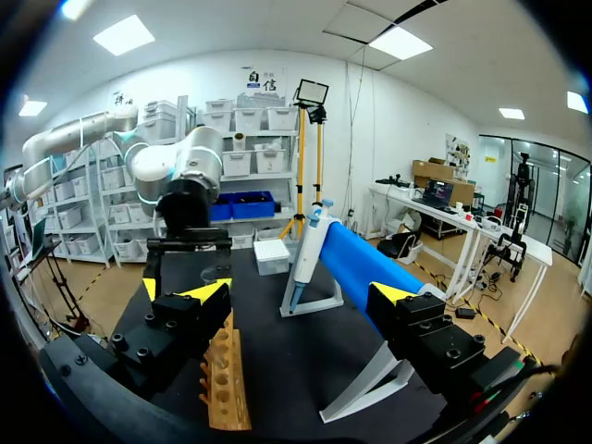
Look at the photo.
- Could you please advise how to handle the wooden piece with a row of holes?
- Grip it gently by its sides
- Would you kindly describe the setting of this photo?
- It is an indoor lab or workshop with white walls and ceiling lights.
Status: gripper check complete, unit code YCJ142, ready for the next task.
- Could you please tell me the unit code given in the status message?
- YCJ142
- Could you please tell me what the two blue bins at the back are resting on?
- A white shelf
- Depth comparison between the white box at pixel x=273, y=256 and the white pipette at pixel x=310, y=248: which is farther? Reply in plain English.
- I think the white box.
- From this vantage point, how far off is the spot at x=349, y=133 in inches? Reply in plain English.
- Depth: 96.2 inches.
